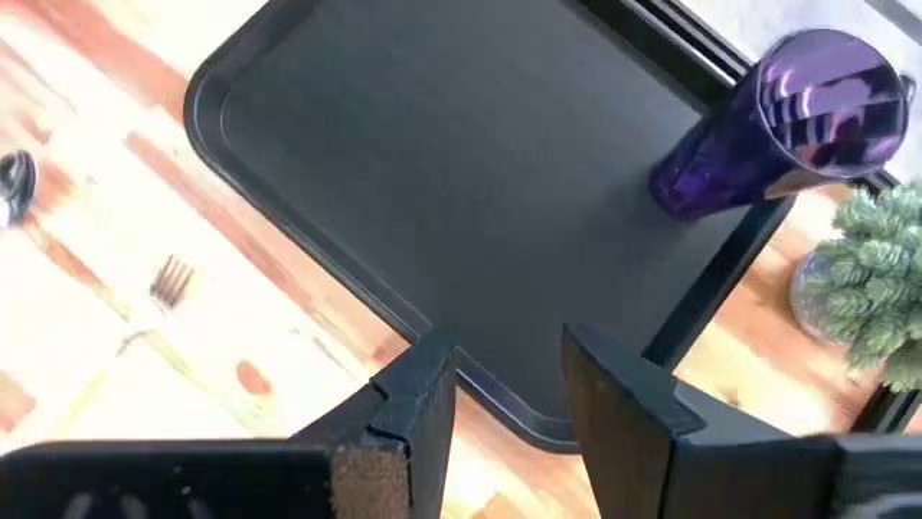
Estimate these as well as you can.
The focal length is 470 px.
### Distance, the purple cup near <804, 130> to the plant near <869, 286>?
~0.114m

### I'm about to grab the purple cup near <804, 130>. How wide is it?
~0.073m

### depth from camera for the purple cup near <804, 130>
~0.318m

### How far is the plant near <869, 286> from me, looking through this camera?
~0.312m

